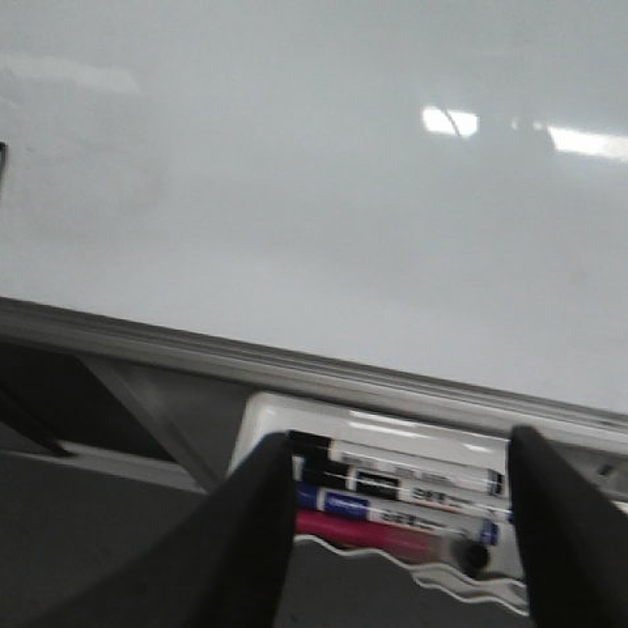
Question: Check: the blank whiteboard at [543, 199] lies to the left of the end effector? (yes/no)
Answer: No.

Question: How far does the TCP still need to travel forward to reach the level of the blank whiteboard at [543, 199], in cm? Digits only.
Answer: 14.3

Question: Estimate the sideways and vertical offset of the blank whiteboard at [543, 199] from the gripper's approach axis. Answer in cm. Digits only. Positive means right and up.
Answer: 5.4, 2.1

